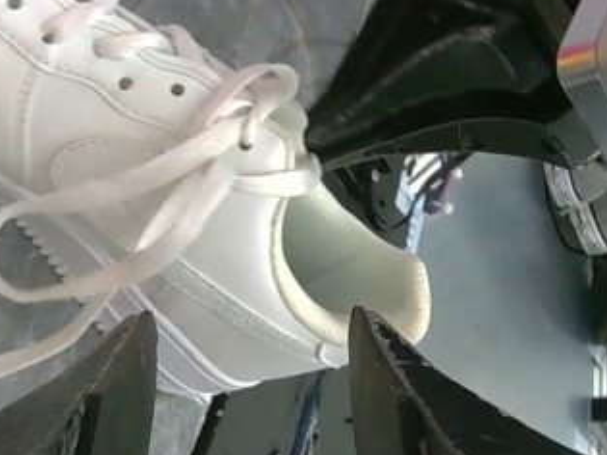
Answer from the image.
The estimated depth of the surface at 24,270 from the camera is 11.1 in.
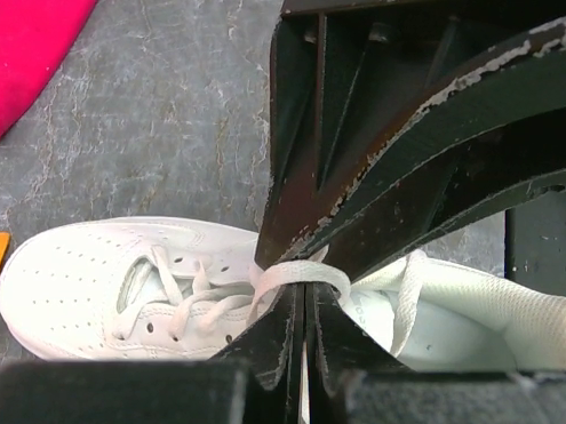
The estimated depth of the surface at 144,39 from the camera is 14.2 in.
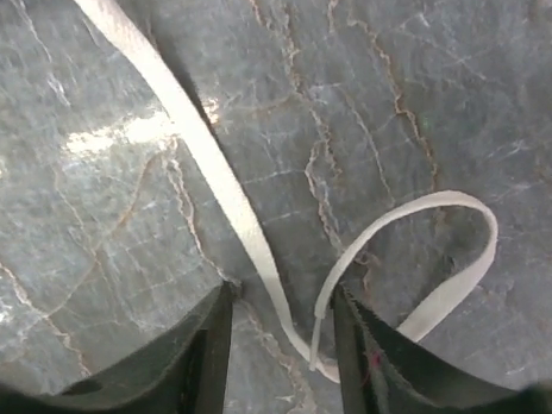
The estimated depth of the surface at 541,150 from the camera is 5.0 in.
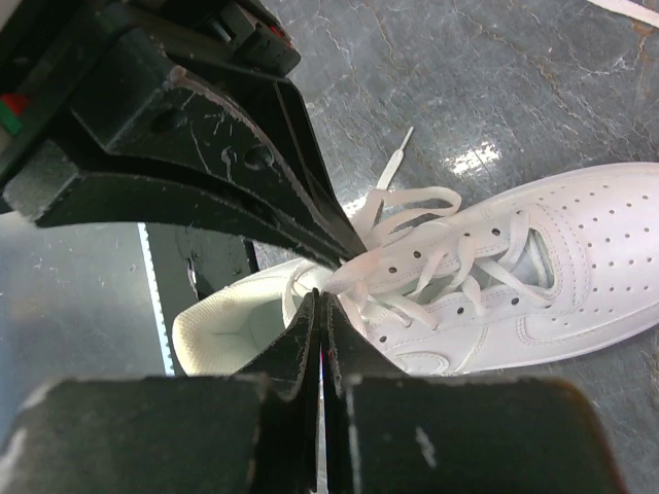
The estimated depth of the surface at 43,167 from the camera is 3.3 in.
